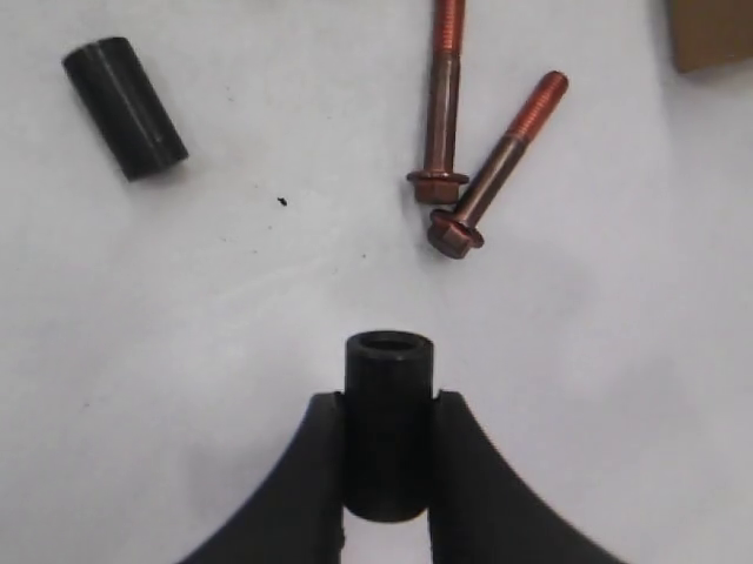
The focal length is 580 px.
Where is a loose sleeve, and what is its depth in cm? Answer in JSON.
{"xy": [122, 106], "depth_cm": 14.5}
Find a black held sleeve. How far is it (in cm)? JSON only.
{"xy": [388, 411], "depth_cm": 10.4}
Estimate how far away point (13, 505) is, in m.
0.171
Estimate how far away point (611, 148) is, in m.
0.216
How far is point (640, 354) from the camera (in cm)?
24.1
